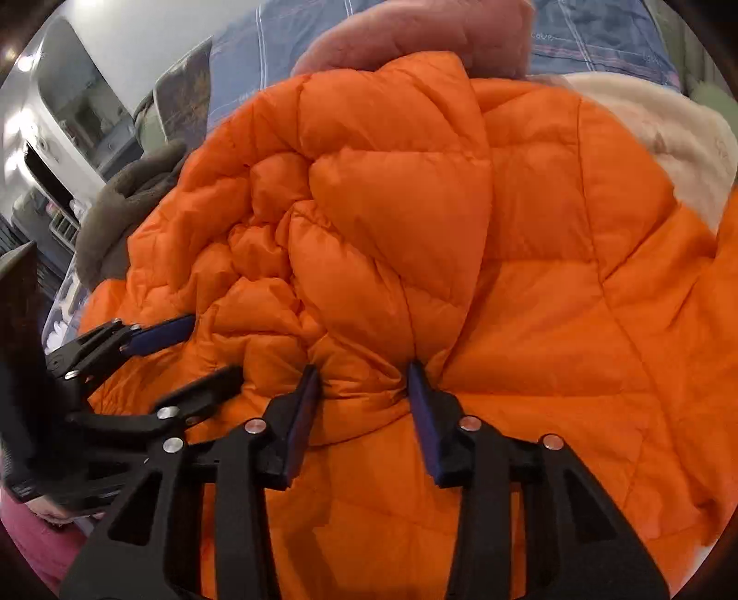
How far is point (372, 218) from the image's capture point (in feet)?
0.339

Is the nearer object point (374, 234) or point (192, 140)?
point (374, 234)

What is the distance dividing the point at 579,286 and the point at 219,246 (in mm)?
193

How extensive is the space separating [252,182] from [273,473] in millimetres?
147

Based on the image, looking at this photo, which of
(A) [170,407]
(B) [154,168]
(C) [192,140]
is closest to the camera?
(A) [170,407]

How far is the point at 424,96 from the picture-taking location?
99 millimetres

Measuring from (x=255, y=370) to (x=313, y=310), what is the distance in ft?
0.143

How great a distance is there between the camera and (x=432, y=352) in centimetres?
11.3

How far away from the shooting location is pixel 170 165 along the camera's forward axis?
14.01 inches

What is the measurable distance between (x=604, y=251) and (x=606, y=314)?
2.8 centimetres

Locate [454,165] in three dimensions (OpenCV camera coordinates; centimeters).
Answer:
(3.5, -5.2, 9.9)

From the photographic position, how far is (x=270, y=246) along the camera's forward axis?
14.1 cm

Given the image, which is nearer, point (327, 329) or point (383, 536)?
point (383, 536)

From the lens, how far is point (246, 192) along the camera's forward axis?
15.2 centimetres

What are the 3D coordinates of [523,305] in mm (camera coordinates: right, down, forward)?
(60, 3, 97)

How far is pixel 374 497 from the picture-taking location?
0.289ft

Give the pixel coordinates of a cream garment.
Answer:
(668,138)

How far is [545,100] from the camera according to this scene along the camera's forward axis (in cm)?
9.9
